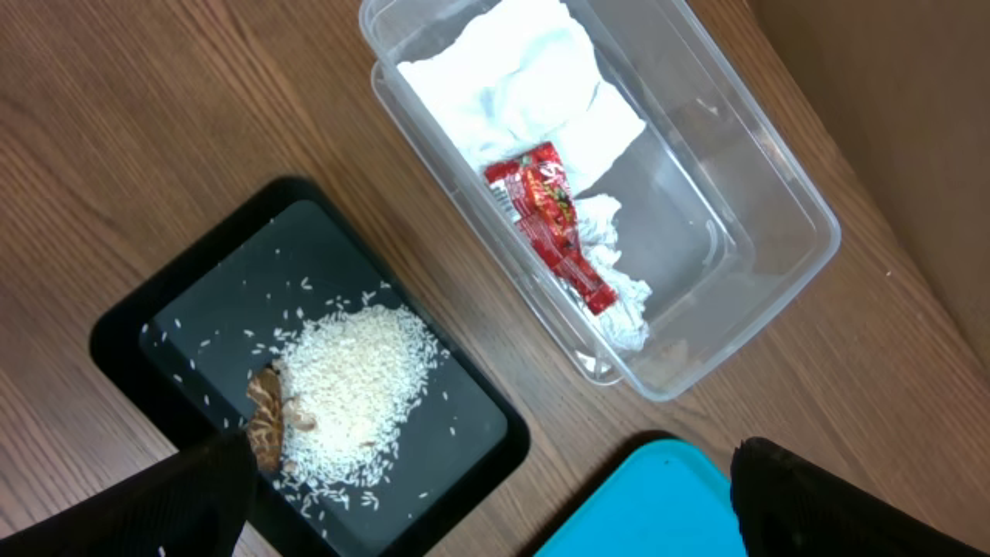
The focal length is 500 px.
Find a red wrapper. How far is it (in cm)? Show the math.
Location: (557, 225)
Edge pixels: (518, 157), (574, 290)
Size in the image = sqrt((574 - 518)^2 + (290 - 157)^2) = 144 px
Actual size: about 10.8 cm
Distance = focal length * actual size / size in the image = 500 * 10.8 / 144 = 37.5 cm
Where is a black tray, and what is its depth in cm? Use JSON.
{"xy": [124, 333], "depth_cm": 36.1}
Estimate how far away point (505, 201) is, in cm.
37.8
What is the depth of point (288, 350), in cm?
38.1
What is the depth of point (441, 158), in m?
0.395
